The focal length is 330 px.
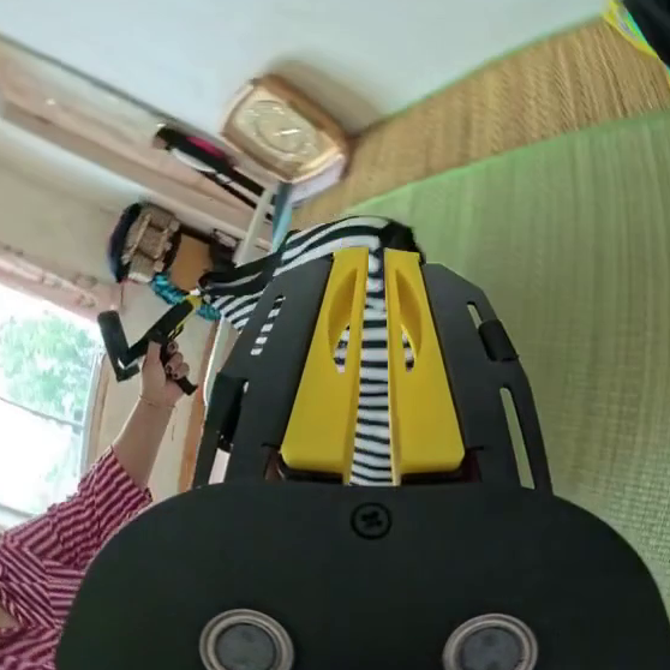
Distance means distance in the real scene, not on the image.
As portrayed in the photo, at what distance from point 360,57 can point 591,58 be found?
530mm

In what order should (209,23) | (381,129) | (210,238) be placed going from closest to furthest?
(209,23)
(381,129)
(210,238)

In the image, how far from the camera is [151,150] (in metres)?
1.49

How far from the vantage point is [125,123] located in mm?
1191

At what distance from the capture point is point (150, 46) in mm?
676

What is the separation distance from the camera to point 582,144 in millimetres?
354

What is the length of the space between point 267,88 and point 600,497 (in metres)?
1.08

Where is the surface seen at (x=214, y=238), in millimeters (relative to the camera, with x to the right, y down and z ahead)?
(-1003, -750, 2572)

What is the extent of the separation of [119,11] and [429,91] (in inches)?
36.62

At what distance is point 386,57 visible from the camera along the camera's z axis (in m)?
0.60

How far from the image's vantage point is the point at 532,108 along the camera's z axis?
1.418ft

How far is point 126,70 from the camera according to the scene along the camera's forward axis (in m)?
0.80

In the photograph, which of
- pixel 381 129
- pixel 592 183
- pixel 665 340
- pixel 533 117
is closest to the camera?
pixel 665 340

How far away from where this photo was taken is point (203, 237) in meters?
2.62

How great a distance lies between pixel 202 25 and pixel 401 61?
1.784ft

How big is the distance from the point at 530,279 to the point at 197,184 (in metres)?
2.06

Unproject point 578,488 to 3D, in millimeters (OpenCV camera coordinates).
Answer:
(275, 198, 315)

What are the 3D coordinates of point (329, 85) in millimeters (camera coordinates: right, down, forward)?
(-31, -667, 742)

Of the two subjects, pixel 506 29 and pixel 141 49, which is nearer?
pixel 506 29

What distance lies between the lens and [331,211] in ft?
3.13

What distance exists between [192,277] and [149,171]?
898 millimetres

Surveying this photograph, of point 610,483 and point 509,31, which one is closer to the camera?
point 610,483

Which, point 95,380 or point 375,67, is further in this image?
point 95,380
